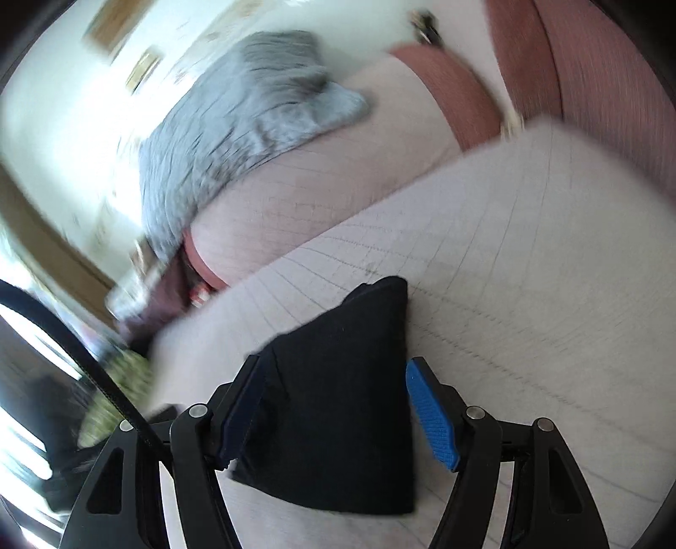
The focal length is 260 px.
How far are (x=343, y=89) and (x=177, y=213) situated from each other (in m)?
0.474

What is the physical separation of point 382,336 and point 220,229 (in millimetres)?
503

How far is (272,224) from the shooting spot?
0.517 metres

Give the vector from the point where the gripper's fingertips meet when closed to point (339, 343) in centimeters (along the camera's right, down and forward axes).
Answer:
(0.2, 0.5, 7.7)

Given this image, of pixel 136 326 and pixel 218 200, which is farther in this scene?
pixel 136 326

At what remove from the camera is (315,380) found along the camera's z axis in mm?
197

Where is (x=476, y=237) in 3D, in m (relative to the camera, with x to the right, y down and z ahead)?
(0.153, -0.058, 0.248)

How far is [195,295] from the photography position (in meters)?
0.684

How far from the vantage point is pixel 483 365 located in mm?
175

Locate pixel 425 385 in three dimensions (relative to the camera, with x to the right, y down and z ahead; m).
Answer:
(0.034, 0.036, 0.089)

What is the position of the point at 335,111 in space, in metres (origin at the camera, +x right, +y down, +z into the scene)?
(0.001, -0.287, 0.343)

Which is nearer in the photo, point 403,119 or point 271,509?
point 271,509

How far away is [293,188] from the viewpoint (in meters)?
0.459

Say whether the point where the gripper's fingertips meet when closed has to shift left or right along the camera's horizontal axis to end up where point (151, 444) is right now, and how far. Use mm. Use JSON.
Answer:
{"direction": "left", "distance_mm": 55}

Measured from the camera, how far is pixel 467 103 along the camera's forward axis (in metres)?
0.307

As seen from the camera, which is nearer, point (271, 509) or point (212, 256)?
point (271, 509)

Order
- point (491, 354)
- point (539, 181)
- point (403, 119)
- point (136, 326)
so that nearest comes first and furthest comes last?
point (491, 354)
point (539, 181)
point (403, 119)
point (136, 326)

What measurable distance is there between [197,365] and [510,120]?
0.773 meters

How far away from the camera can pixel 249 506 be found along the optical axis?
0.681ft

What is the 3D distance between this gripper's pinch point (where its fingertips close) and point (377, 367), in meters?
0.059

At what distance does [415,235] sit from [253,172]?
35.0cm

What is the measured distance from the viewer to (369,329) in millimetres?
200

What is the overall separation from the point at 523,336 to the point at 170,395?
0.652 meters

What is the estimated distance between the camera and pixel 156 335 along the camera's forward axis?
0.764 metres

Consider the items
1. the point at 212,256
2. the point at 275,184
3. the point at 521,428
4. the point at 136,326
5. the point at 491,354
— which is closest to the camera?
the point at 521,428

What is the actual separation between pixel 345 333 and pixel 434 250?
148 millimetres

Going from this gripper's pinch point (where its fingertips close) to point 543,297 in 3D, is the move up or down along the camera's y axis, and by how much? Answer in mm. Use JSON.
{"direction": "up", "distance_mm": 32}
